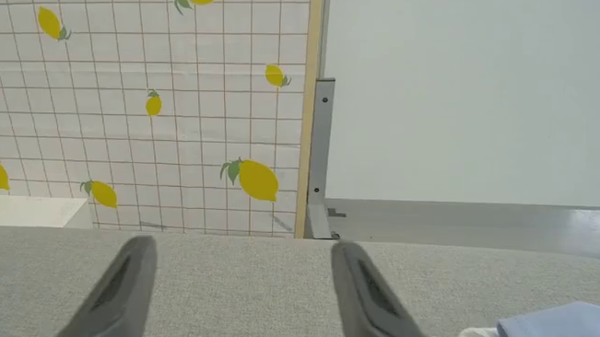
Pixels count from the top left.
the spot at (185, 203) camera range: 956 millimetres
the spot at (113, 68) camera range: 841 millimetres
the spot at (483, 109) camera range: 1083 millimetres
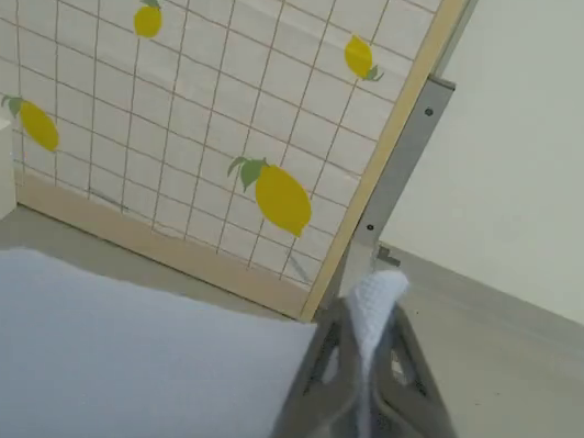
the spot at (399, 228) camera range: 908 millimetres
the spot at (465, 246) camera range: 888 millimetres
the spot at (401, 179) camera range: 840 millimetres
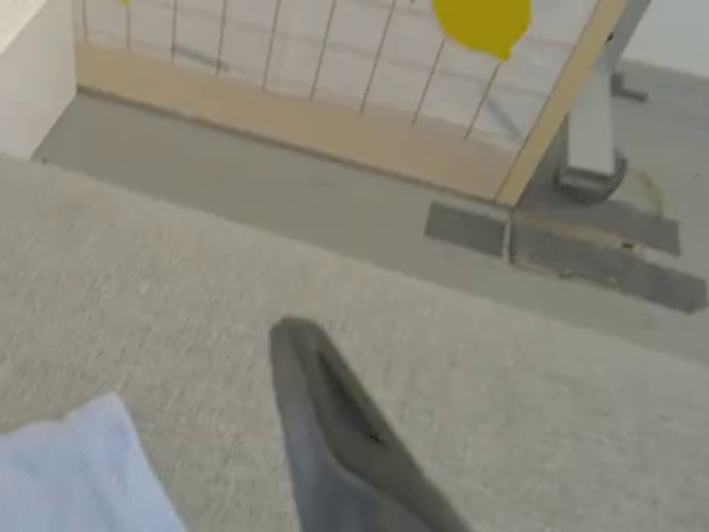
the spot at (257, 494) camera range: 213 millimetres
the spot at (684, 124) camera range: 1007 millimetres
the spot at (254, 64) camera range: 786 millimetres
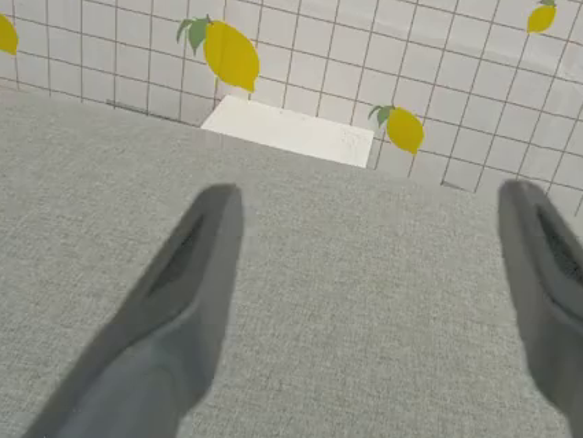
the spot at (168, 158) camera range: 403 millimetres
the spot at (548, 275) camera range: 86 millimetres
the spot at (70, 26) camera range: 953 millimetres
